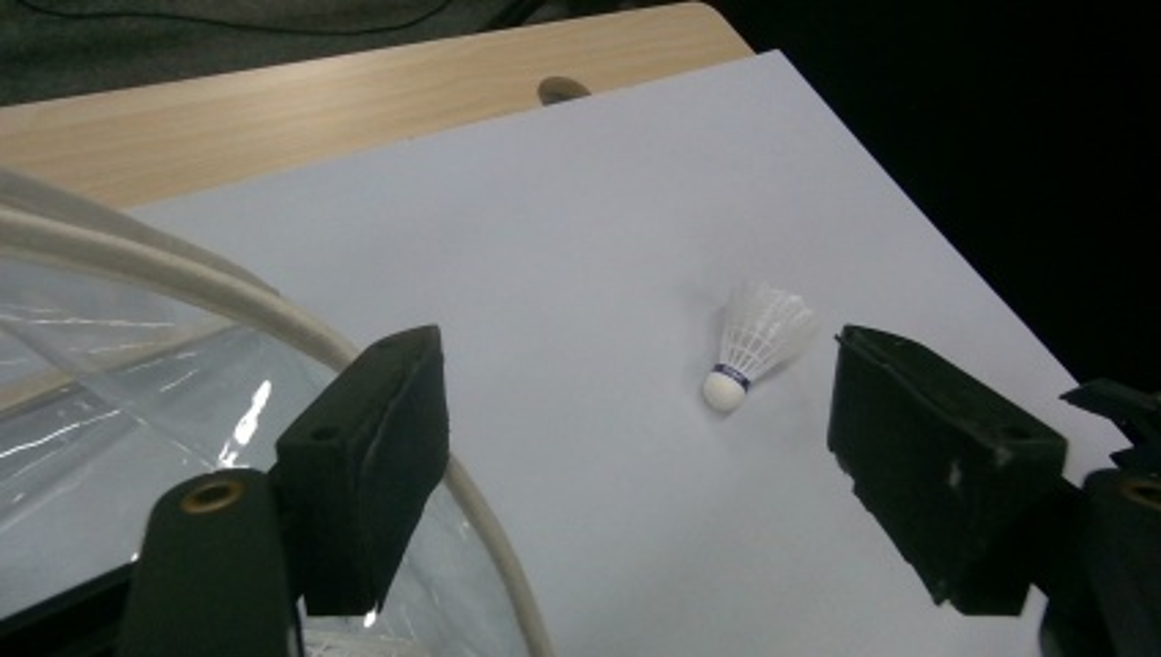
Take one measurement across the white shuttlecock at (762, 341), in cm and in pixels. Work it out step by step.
True size ≈ 7.4 cm
Endpoints: (740, 403), (781, 290)
Apparent size = √((781 - 740)² + (403 - 290)²) = 120 px
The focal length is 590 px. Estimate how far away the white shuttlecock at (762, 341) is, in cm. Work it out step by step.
Distance from the camera = focal length × true size / apparent size = 590 × 7.4 / 120 = 36.4 cm
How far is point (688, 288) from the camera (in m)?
0.412
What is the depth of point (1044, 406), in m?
0.479
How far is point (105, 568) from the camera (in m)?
0.240
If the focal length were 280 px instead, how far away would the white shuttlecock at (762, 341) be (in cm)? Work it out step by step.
Distance from the camera = focal length × true size / apparent size = 280 × 7.4 / 120 = 17.3 cm
